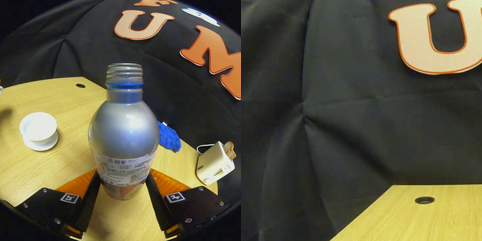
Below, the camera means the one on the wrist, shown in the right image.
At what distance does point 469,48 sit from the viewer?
1.813 feet

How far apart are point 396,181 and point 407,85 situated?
1.161 ft

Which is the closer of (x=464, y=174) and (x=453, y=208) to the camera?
(x=453, y=208)

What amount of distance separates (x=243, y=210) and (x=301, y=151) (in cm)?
29.7

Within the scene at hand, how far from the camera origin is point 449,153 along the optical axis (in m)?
0.594

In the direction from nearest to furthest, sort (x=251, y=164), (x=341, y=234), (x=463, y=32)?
(x=341, y=234) → (x=251, y=164) → (x=463, y=32)

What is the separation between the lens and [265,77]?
0.570 metres

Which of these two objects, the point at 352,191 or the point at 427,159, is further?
the point at 352,191

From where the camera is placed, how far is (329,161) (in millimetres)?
711

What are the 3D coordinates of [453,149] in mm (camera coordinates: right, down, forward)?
(276, 94, 589)

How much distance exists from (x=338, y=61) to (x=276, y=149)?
1.251 feet

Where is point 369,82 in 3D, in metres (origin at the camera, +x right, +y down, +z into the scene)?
(0.021, -0.141, 0.687)

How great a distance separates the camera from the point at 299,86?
2.320ft

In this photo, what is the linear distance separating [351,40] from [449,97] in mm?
400

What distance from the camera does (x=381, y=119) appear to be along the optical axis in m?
0.674

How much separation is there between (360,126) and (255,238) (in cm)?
49.7

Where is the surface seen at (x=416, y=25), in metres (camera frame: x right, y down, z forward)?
(0.153, -0.362, 0.620)

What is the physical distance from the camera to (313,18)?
745mm

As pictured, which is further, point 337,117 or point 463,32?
point 337,117

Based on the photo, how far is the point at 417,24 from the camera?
0.619 meters

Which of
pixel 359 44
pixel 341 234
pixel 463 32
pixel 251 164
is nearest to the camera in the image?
pixel 341 234

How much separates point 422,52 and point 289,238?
75.2 cm

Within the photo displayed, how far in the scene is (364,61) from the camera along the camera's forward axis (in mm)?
693
